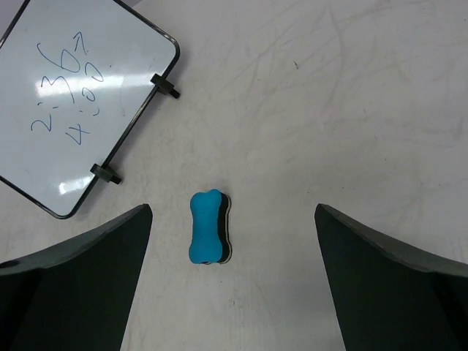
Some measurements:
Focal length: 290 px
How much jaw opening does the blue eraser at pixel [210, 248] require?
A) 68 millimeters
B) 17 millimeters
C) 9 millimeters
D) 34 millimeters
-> D)
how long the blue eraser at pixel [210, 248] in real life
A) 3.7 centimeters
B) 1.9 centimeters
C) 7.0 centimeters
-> C)
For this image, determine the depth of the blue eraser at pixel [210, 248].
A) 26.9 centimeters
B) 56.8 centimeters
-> A)
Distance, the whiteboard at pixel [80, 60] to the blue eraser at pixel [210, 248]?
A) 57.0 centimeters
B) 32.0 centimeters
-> B)
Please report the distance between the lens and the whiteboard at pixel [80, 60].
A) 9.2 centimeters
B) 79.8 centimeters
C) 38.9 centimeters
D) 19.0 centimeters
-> C)
